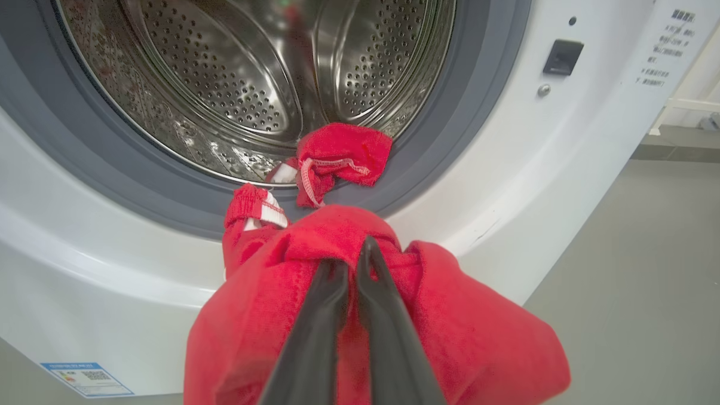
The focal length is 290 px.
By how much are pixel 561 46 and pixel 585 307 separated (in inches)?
24.42

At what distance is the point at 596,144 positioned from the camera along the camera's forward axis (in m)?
0.23

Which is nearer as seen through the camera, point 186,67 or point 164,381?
point 164,381

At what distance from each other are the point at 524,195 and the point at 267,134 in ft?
1.53

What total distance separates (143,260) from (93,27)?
0.33 metres

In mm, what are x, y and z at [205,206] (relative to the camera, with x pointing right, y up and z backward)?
(-130, -4, -240)

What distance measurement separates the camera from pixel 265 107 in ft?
1.75

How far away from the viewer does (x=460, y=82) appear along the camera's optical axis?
20.9 cm

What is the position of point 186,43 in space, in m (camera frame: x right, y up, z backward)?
(-0.276, 0.253, -0.460)

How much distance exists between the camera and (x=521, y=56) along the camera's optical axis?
198 mm

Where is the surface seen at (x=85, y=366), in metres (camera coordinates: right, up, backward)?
(-0.319, -0.190, -0.305)

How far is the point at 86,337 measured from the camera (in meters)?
0.27

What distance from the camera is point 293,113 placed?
0.55 metres

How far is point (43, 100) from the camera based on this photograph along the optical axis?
16.5 centimetres

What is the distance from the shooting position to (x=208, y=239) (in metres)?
0.25

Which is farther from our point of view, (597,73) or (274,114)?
(274,114)

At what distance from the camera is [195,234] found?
0.24 m

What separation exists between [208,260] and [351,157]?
16.2 cm

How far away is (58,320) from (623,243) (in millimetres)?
1141

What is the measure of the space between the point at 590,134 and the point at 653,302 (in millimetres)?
687

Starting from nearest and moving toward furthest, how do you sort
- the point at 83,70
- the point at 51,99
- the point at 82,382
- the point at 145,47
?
the point at 51,99
the point at 83,70
the point at 82,382
the point at 145,47

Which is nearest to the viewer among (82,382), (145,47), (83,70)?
(83,70)
